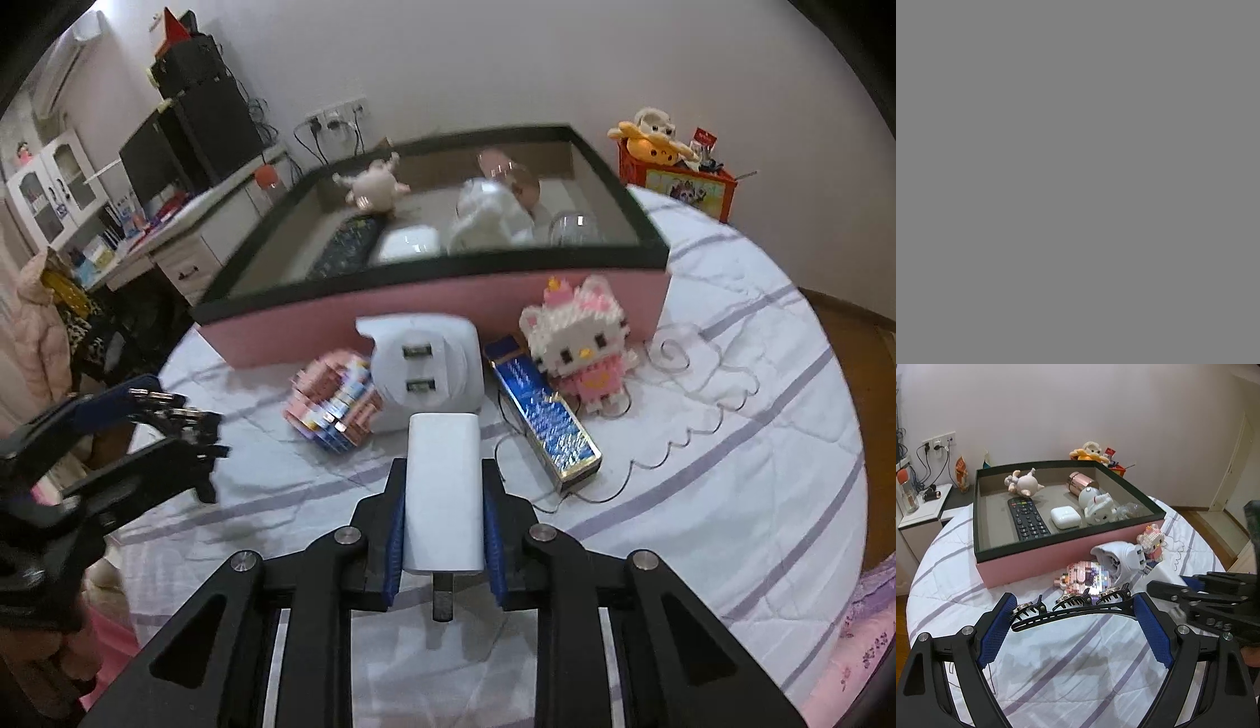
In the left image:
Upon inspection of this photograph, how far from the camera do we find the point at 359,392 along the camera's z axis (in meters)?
0.156

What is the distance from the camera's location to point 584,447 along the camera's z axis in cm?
12.6

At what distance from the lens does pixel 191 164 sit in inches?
27.74

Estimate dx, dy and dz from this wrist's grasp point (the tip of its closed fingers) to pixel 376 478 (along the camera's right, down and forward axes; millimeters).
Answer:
(-31, 7, 23)

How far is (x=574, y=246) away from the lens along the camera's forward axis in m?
0.128

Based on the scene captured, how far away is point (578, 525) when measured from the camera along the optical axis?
12.0cm

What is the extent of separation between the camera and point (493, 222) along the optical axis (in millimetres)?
176

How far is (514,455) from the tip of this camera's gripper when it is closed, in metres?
0.034

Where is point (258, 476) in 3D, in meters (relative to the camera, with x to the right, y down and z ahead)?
(-0.100, 0.051, 0.165)

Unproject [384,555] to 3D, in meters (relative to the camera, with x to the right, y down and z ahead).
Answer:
(-0.013, 0.040, 0.073)

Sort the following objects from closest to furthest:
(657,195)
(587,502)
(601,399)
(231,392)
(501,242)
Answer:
(587,502)
(601,399)
(501,242)
(231,392)
(657,195)

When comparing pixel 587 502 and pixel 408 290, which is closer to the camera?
pixel 587 502

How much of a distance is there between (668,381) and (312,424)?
173 millimetres

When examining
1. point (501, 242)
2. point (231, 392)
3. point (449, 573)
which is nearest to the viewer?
point (449, 573)

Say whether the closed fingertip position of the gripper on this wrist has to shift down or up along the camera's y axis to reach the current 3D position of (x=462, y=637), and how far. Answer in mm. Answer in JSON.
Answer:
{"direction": "down", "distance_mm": 58}

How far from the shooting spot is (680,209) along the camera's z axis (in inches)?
8.78

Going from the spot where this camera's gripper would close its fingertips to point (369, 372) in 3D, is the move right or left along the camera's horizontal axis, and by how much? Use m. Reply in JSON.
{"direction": "left", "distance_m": 0.036}

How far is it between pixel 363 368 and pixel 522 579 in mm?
122

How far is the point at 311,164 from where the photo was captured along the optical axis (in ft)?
3.356

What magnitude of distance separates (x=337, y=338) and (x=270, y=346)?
0.172 ft

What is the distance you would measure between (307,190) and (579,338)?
328 millimetres

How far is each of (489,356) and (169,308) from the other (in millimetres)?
1798

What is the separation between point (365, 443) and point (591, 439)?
0.104 meters

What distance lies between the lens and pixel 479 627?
0.105 meters

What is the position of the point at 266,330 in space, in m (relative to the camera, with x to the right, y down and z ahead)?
(-0.106, -0.032, 0.186)

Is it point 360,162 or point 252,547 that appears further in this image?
point 360,162
